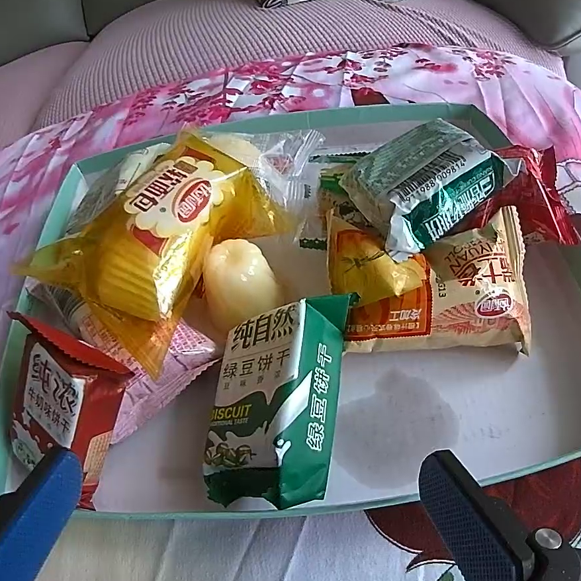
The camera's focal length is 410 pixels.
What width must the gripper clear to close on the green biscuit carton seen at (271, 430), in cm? 4.5 centimetres
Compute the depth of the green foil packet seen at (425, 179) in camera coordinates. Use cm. 13.8 centimetres
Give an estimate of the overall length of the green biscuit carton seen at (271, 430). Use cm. 6.8 centimetres
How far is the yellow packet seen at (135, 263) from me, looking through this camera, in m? 0.134 metres
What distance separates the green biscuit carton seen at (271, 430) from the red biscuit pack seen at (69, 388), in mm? 71 millimetres
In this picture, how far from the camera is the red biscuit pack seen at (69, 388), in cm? 13.1 centimetres
